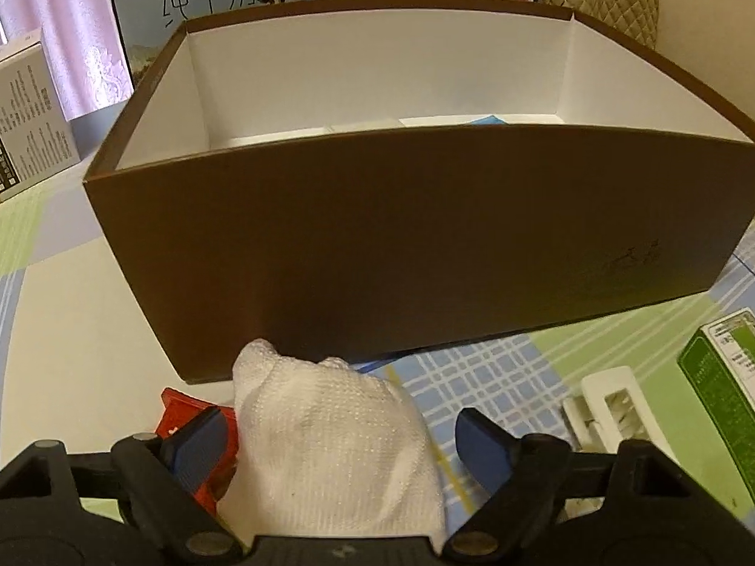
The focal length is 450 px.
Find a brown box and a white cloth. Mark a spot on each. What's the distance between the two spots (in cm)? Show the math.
Brown box: at (416, 257), depth: about 16.8 cm
White cloth: at (338, 453), depth: about 14.2 cm
Difference in the image plane: about 7.2 cm
Depth difference = 16.8 - 14.2 = 2.6 cm
Total distance = sqrt(difference in the image plane^2 + depth difference^2) = sqrt(7.2^2 + 2.6^2) = 7.7 cm
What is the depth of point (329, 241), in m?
0.155
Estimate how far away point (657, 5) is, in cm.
57.8
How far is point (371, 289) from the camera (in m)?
0.177
